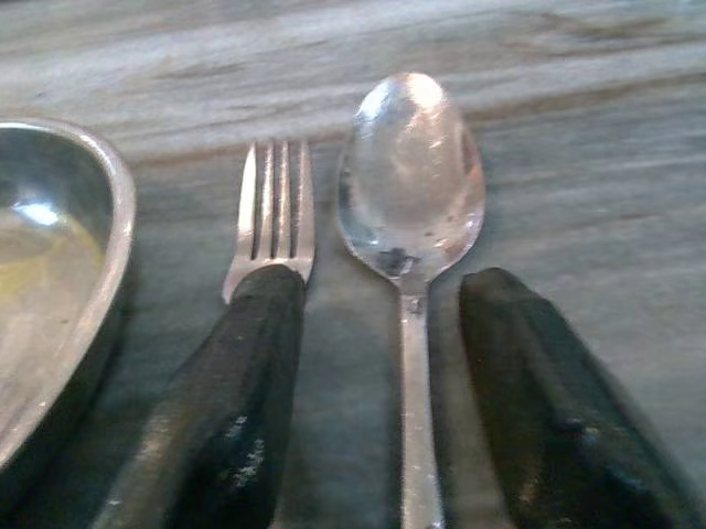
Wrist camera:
* **the surface at 211,107 to the surface at 370,219 dist:** 93 millimeters.
* **the surface at 675,418 observed depth:** 85 millimeters.
* **lens-to-surface at 211,107 distance:** 172 millimeters.
* **the surface at 620,317 distance to camera:** 99 millimeters.
